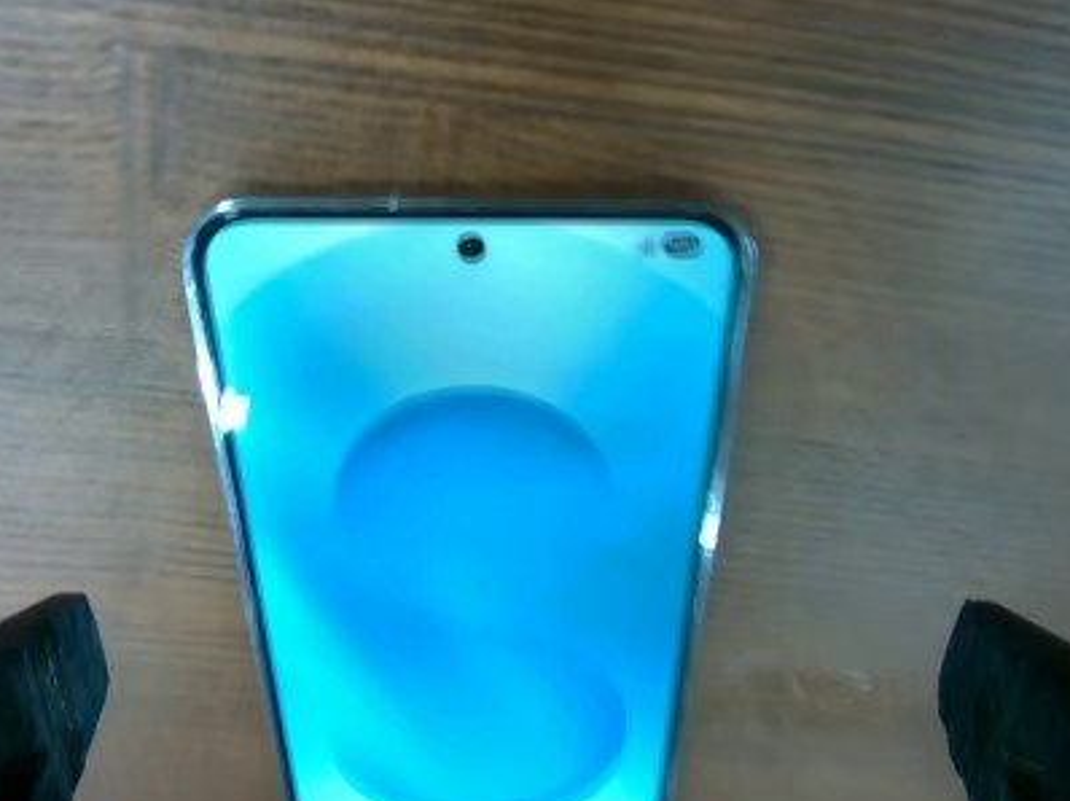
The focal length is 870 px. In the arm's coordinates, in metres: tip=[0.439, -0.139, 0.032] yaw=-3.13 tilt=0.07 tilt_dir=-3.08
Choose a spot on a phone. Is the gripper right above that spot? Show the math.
Phone: pixel (471, 356)
Spot straight below the gripper: (512, 460)
Gap right in the image ~ -0.005 m
Gap up in the image ~ 0.017 m
Image right, in the arm's axes = (cos(yaw), sin(yaw)) = (cos(-3.13), sin(-3.13)) = (-1.000, -0.012)
Image up, in the arm's axes = (-sin(yaw), cos(yaw)) = (0.012, -1.000)
Move = gap right * image right + gap up * image up = -0.005 * (-1.000, -0.012) + 0.017 * (0.012, -1.000) = (0.005, -0.017) m
Target = tip + move = (0.439, -0.139) + (0.005, -0.017) = (0.444, -0.156) m
Length of the move = sqrt(0.005**2 + (-0.017)**2) = 0.018 m
Lined up (within 0.02 m)? 0.018 < 0.02, so yes
